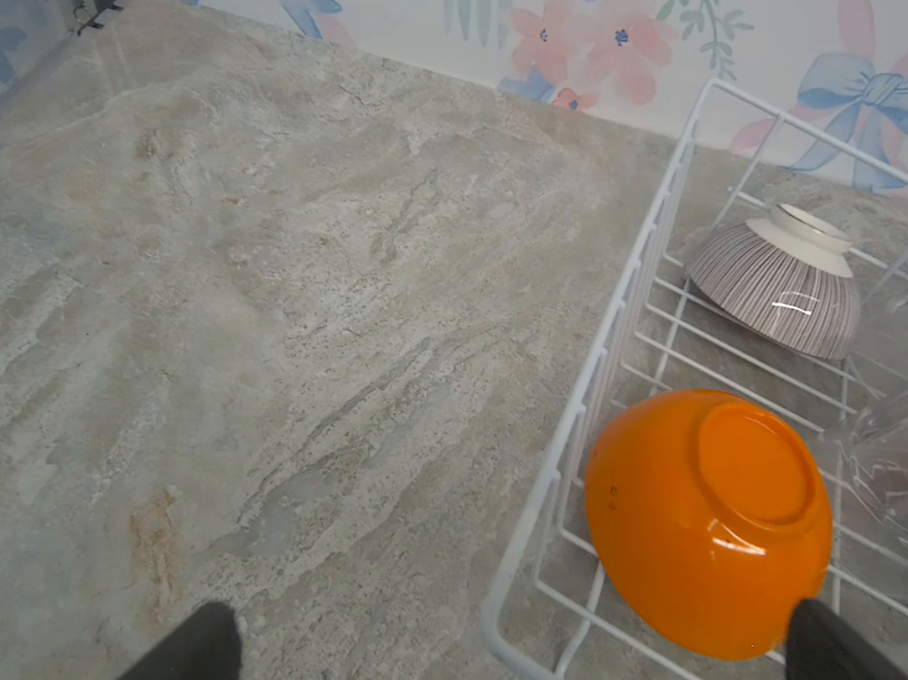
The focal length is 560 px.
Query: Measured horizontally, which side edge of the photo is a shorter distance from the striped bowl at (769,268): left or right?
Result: right
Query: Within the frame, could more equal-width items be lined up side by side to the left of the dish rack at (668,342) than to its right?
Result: yes
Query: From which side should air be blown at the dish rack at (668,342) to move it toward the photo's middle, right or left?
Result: right
